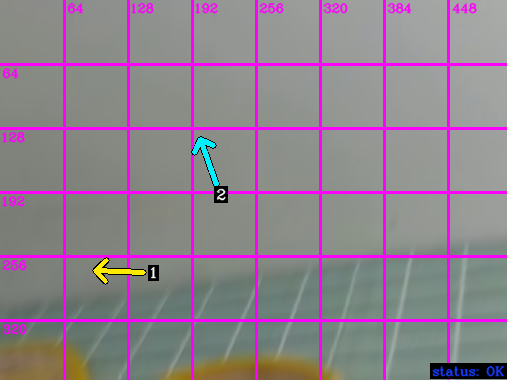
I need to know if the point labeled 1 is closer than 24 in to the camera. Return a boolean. false
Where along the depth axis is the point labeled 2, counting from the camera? roughly 36.7 in
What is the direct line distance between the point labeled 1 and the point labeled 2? roughly 7.9 in
